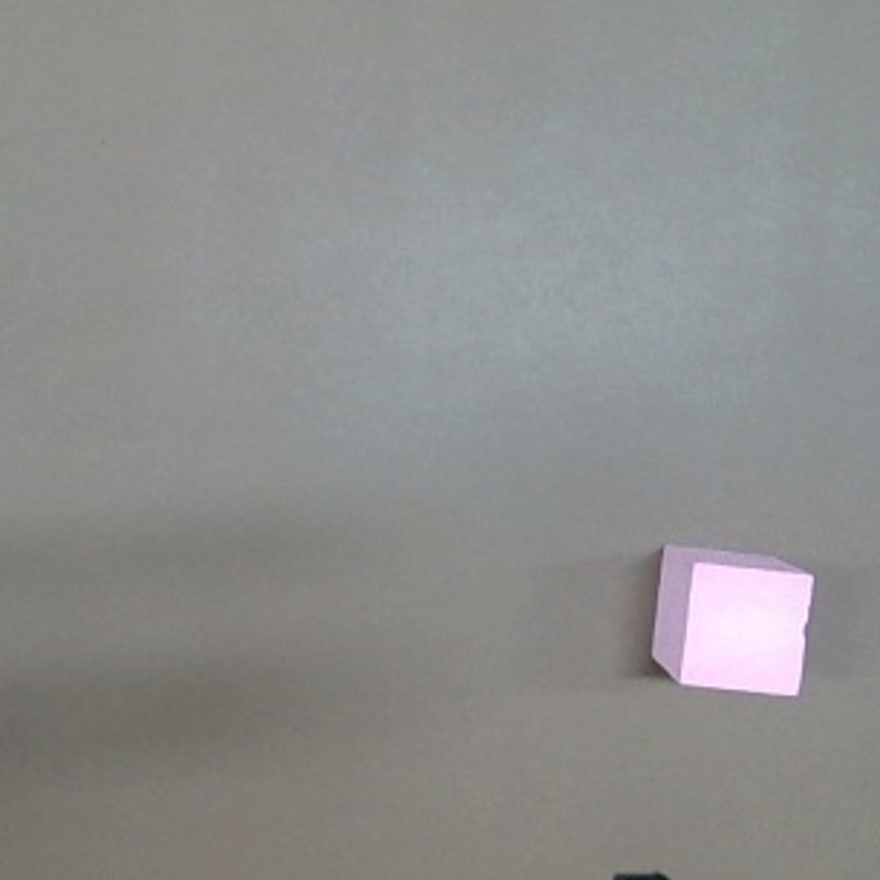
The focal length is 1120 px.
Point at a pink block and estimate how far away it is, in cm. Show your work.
Position in the image: (731, 610)
Endpoints: (659, 612), (802, 629)
Size in the image = sqrt((802 - 659)^2 + (629 - 612)^2) = 144 px
Physical size ≈ 7.0 cm
Depth = focal length * physical size / size in the image = 1120 * 7.0 / 144 = 54.4 cm
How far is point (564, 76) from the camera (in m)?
0.58
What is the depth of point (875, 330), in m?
0.59
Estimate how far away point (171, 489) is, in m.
0.60
